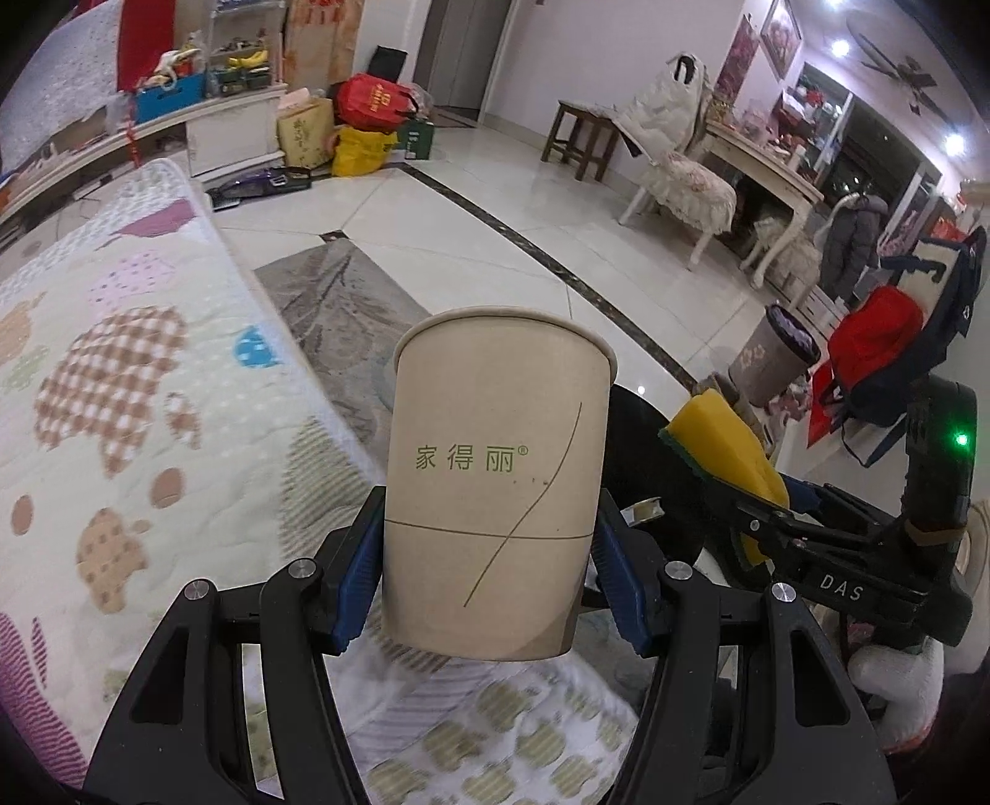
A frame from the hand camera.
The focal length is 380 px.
Can the hand, opened 4 centimeters, get around the paper cup?
Options: No | Yes
No
nearer the camera? the yellow sponge or the paper cup
Options: the paper cup | the yellow sponge
the paper cup
Find the depth of the bin seen at <781, 347>.
Options: 19 centimeters | 42 centimeters | 92 centimeters | 9 centimeters
92 centimeters
